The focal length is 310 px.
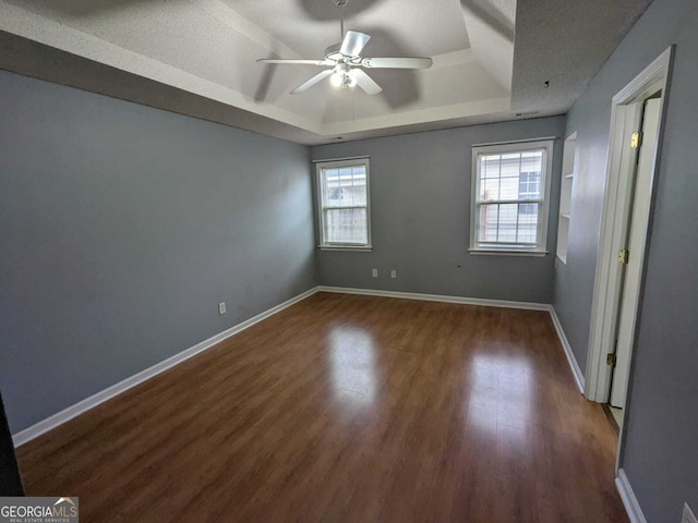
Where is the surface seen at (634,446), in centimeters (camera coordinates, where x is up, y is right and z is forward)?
(-86, 133, 146)

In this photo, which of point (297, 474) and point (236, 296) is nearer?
point (297, 474)

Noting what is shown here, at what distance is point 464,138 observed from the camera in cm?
406

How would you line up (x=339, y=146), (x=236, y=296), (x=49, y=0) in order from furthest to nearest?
1. (x=339, y=146)
2. (x=236, y=296)
3. (x=49, y=0)

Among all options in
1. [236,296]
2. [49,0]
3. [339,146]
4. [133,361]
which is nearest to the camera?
[49,0]

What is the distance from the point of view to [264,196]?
407cm

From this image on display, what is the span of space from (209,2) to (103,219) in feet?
5.75

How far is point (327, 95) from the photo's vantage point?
148 inches

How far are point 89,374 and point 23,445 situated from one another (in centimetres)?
50

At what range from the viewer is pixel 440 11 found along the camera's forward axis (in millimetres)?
2381

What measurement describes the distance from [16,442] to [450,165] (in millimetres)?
4766

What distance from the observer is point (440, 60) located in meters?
3.15

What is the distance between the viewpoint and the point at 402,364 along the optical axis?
2846 mm

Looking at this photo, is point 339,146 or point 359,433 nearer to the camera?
point 359,433

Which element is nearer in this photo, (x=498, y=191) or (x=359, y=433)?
(x=359, y=433)

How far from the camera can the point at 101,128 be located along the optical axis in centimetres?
239

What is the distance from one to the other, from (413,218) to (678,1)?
3.32 meters

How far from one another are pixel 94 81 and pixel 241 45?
109cm

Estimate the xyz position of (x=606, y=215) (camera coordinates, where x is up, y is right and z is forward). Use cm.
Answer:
(29, 162, 197)

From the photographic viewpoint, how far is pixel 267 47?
271 centimetres

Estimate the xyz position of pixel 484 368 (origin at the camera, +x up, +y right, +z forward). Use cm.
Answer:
(-93, 118, 272)

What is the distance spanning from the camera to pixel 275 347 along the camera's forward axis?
3314 millimetres

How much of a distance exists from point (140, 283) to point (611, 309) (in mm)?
3566
